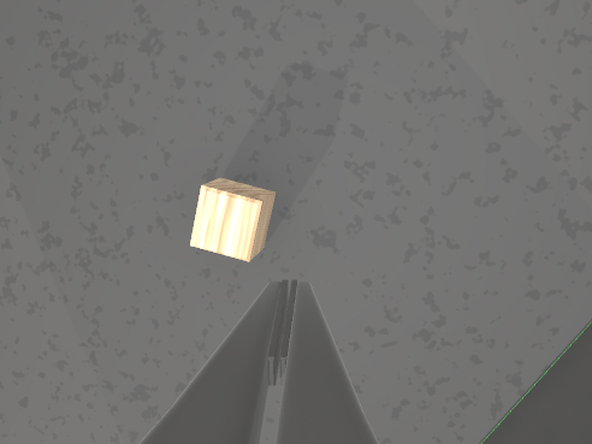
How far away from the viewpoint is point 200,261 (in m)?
0.289

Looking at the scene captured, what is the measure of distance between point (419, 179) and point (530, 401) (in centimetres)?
86.7

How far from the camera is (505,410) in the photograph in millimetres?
274

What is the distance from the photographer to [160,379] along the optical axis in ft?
1.010

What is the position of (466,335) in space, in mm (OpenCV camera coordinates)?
(82, 54, 270)

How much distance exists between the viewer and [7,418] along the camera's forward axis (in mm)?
333

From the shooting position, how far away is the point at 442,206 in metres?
0.259

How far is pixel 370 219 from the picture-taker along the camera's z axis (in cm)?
26.7

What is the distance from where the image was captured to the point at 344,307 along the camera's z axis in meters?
0.279

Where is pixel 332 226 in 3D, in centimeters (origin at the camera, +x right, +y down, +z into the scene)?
(1.8, 0.2, 27.2)

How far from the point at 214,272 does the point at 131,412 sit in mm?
96

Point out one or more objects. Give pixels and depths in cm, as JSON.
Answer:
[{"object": "block", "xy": [232, 218], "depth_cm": 25.0}]

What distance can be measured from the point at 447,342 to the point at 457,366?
1.3 centimetres

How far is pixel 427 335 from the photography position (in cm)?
27.4
